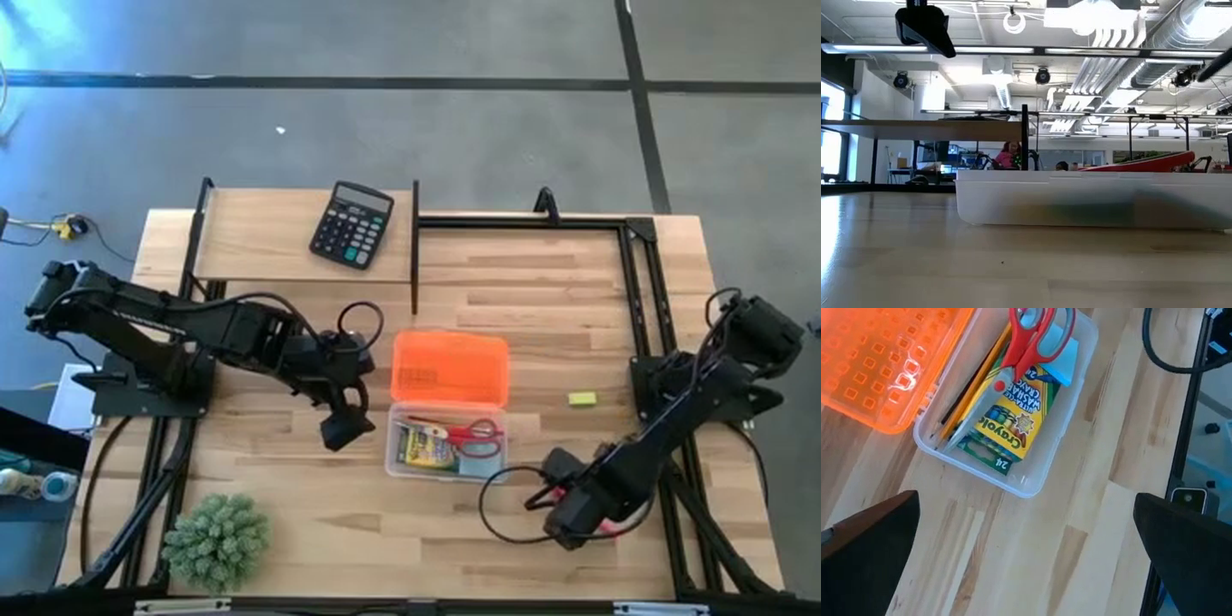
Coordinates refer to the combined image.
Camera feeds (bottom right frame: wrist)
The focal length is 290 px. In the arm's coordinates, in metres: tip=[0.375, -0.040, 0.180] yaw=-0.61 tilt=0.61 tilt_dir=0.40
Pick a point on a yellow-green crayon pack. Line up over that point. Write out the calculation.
Yellow-green crayon pack: pixel (1009, 421)
Spot straight below the gripper: (949, 504)
Offset right in the image ≈ 0.051 m
Offset up in the image ≈ 0.079 m
Image right, in the arm's axes = (cos(yaw), sin(yaw)) = (cos(-0.61), sin(-0.61)) = (0.820, -0.573)
Image up, in the arm's axes = (-sin(yaw), cos(yaw)) = (0.573, 0.820)
Move = offset right · image right + offset up · image up = 0.051 · (0.820, -0.573) + 0.079 · (0.573, 0.820) = (0.087, 0.036) m
New position = tip + move = (0.375, -0.040) + (0.087, 0.036) = (0.462, -0.004) m
Distance to move = √(0.087² + 0.036²) = 0.094 m
Lined up before moving (within 0.02 m)? 0.094 ≥ 0.02, so no
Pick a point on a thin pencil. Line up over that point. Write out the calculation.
Thin pencil: pixel (976, 382)
Spot straight below the gripper: (949, 504)
Offset right in the image ≈ 0.021 m
Offset up in the image ≈ 0.122 m
Image right, in the arm's axes = (cos(yaw), sin(yaw)) = (cos(-0.61), sin(-0.61)) = (0.820, -0.573)
Image up, in the arm's axes = (-sin(yaw), cos(yaw)) = (0.573, 0.820)
Move = offset right · image right + offset up · image up = 0.021 · (0.820, -0.573) + 0.122 · (0.573, 0.820) = (0.087, 0.088) m
New position = tip + move = (0.375, -0.040) + (0.087, 0.088) = (0.462, 0.048) m
Distance to move = √(0.087² + 0.088²) = 0.124 m
Lined up before moving (within 0.02 m)? 0.124 ≥ 0.02, so no
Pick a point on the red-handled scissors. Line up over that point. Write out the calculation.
Red-handled scissors: pixel (1032, 335)
Spot straight below the gripper: (949, 504)
Offset right in the image ≈ 0.069 m
Offset up in the image ≈ 0.165 m
Image right, in the arm's axes = (cos(yaw), sin(yaw)) = (cos(-0.61), sin(-0.61)) = (0.820, -0.573)
Image up, in the arm's axes = (-sin(yaw), cos(yaw)) = (0.573, 0.820)
Move = offset right · image right + offset up · image up = 0.069 · (0.820, -0.573) + 0.165 · (0.573, 0.820) = (0.151, 0.096) m
New position = tip + move = (0.375, -0.040) + (0.151, 0.096) = (0.526, 0.056) m
Distance to move = √(0.151² + 0.096²) = 0.179 m
Lined up before moving (within 0.02 m)? 0.179 ≥ 0.02, so no
